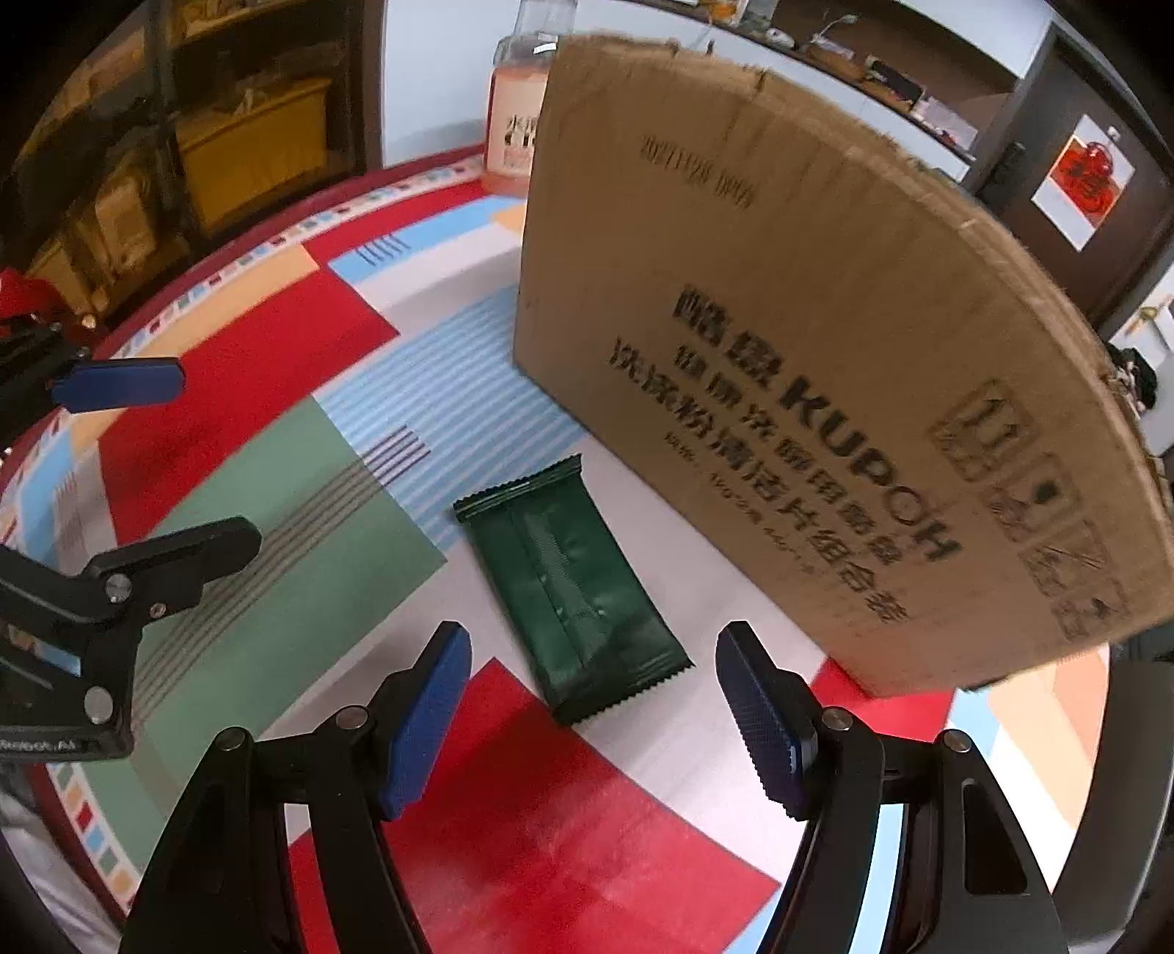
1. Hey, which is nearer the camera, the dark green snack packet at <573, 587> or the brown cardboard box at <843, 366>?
the brown cardboard box
